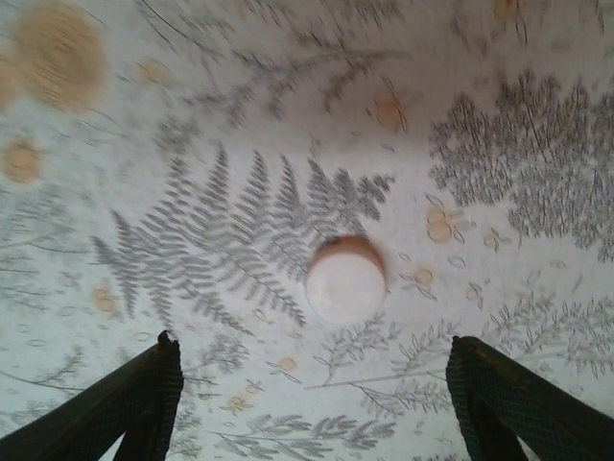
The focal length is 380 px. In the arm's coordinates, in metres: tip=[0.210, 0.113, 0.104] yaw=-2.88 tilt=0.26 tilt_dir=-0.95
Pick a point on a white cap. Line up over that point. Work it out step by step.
White cap: pixel (345, 279)
Spot straight below the gripper: (330, 262)
Error right in the picture ~ 0.007 m
Error up in the picture ~ -0.008 m
Picture right, in the arm's axes = (cos(yaw), sin(yaw)) = (cos(-2.88), sin(-2.88)) = (-0.966, -0.259)
Picture up, in the arm's axes = (-sin(yaw), cos(yaw)) = (0.259, -0.966)
Move = error right * picture right + error up * picture up = 0.007 * (-0.966, -0.259) + (-0.008) * (0.259, -0.966) = (-0.009, 0.006) m
Target = tip + move = (0.210, 0.113) + (-0.009, 0.006) = (0.201, 0.119) m
Length of the move = sqrt((-0.009)**2 + 0.006**2) = 0.011 m
Lined up before moving (within 0.02 m)? 0.011 < 0.02, so yes
